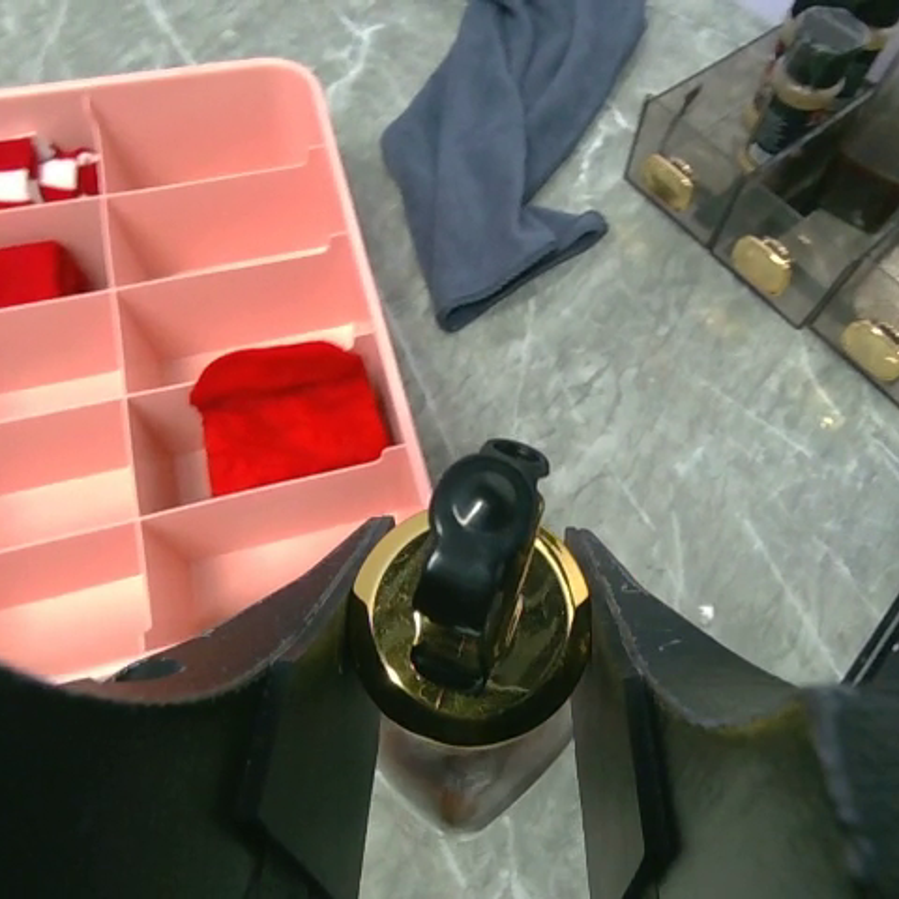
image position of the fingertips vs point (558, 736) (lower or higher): higher
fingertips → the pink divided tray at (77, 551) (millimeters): 238
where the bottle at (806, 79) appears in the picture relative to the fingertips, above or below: above
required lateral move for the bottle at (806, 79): right
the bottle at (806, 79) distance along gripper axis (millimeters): 359
